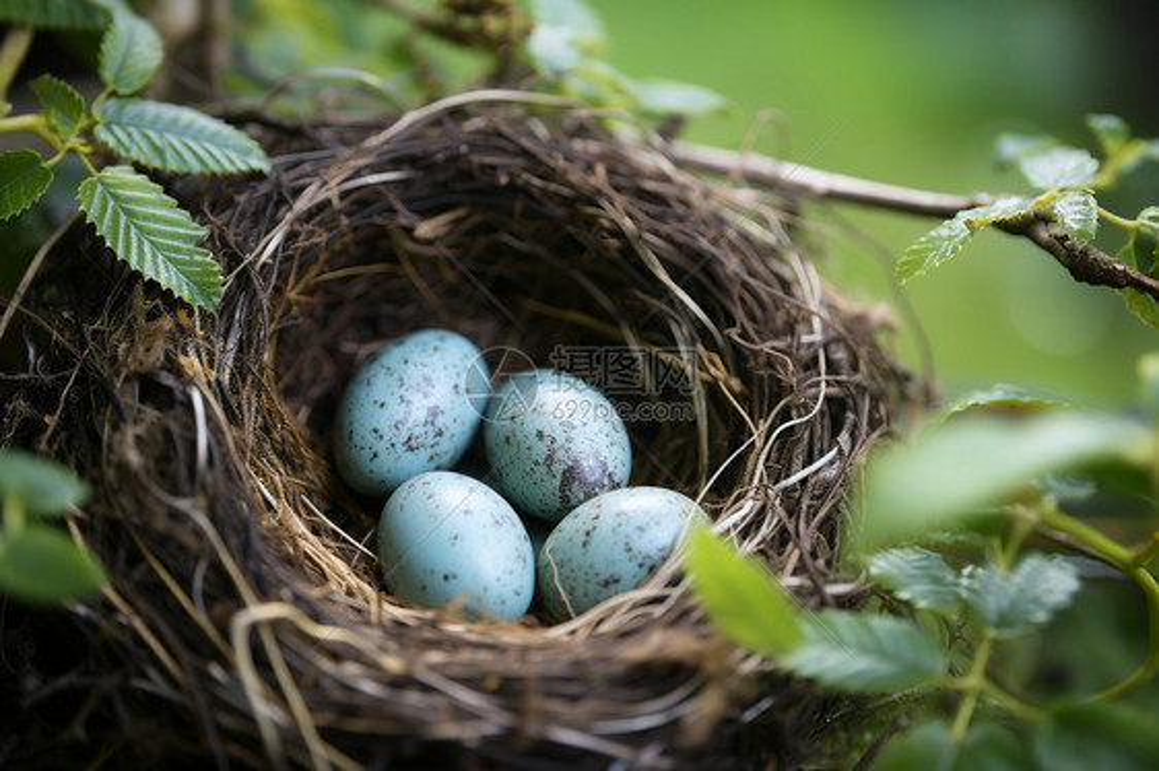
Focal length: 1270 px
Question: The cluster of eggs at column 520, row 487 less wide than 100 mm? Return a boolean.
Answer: true

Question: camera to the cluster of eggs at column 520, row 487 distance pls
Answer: 231 mm or so.

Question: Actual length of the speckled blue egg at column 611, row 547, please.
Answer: Around 29 mm, longest side.

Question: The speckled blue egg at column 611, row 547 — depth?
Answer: The camera is 205 mm from the speckled blue egg at column 611, row 547.

